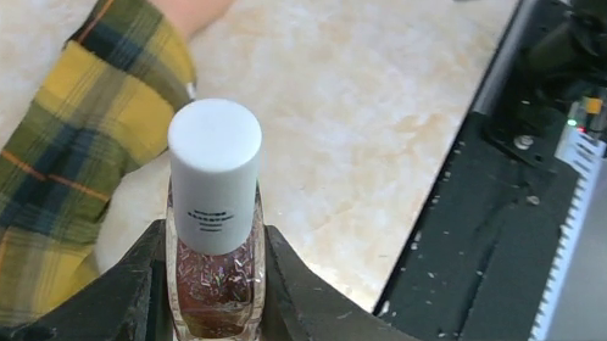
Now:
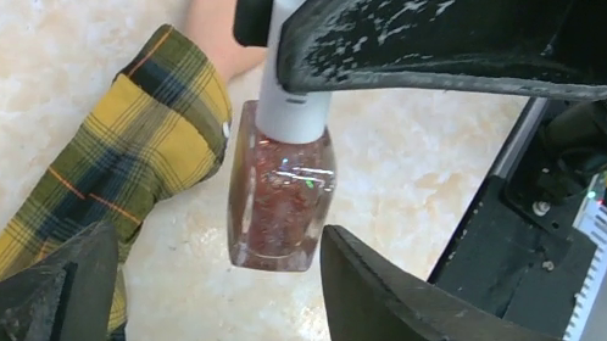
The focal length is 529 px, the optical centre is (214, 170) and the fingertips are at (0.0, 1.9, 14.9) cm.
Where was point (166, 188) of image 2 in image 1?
[133, 159]
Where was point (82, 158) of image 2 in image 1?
[37, 137]
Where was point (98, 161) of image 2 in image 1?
[55, 138]
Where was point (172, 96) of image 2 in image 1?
[129, 60]
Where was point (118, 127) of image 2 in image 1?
[74, 99]
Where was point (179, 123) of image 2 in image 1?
[139, 89]
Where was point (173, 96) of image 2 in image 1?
[130, 60]
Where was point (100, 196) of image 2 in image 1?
[61, 176]
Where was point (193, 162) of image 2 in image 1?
[158, 128]
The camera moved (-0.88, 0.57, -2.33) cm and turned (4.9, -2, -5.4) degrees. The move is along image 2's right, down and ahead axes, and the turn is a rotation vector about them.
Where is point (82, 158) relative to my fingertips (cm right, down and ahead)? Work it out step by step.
In image 1: (37, 137)
Lens distortion: small
Corrected for the turn = (37, 137) rotated by (-4.9, 2, 5.4) degrees = (59, 167)
Shift in x = 59 − 82 = -23 px
Pixels from centre = 59 − 214 = -155 px
Depth = (focal length × move right − pixels from centre × move ahead) ÷ shift = (529 × (-0.88) − (-155) × (-2.33)) ÷ (-23) = (-465.52 − 361.15) ÷ (-23) = -826.67 ÷ (-23) = 35.9 cm
Right of the camera = (x − centre x) × depth ÷ focal length = (82 − 214) × 35.9 ÷ 529 = -9.0 cm
Down from the camera = (y − centre y) × depth ÷ focal length = (158 − 170) × 35.9 ÷ 529 = -0.8 cm
From the fingertips = (right, down, depth) − fingertips = (-9.0, -0.8, 35.9) − (0.0, 1.9, 14.9) = (-9.0, -2.7, 21.0) cm
Between the fingers? no
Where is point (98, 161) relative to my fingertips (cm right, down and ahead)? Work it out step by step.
In image 1: (55, 138)
Lens distortion: small
Corrected for the turn = (55, 138) rotated by (-4.9, 2, 5.4) degrees = (77, 170)
Shift in x = 77 − 98 = -21 px
Pixels from centre = 77 − 214 = -137 px
Depth = (focal length × move right − pixels from centre × move ahead) ÷ shift = (529 × (-0.88) − (-137) × (-2.33)) ÷ (-21) = (-465.52 − 319.21) ÷ (-21) = -784.73 ÷ (-21) = 37.4 cm
Right of the camera = (x − centre x) × depth ÷ focal length = (98 − 214) × 37.4 ÷ 529 = -8.2 cm
Down from the camera = (y − centre y) × depth ÷ focal length = (161 − 170) × 37.4 ÷ 529 = -0.6 cm
From the fingertips = (right, down, depth) − fingertips = (-8.2, -0.6, 37.4) − (0.0, 1.9, 14.9) = (-8.2, -2.5, 22.5) cm
Between the fingers? no
